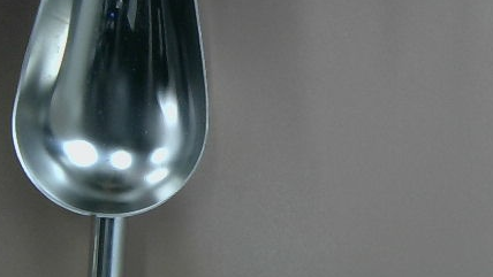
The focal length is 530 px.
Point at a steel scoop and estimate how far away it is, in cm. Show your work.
Pixel: (107, 87)
Opposite edges: (13, 139), (189, 177)
Size in pixels = sqrt((189 - 13)^2 + (177 - 139)^2) = 180 px
Actual size ≈ 8.9 cm
Distance from the camera = focal length * actual size / size in pixels = 530 * 8.9 / 180 = 26.2 cm
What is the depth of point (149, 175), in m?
0.286
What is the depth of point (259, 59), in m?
0.315
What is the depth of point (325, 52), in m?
0.317
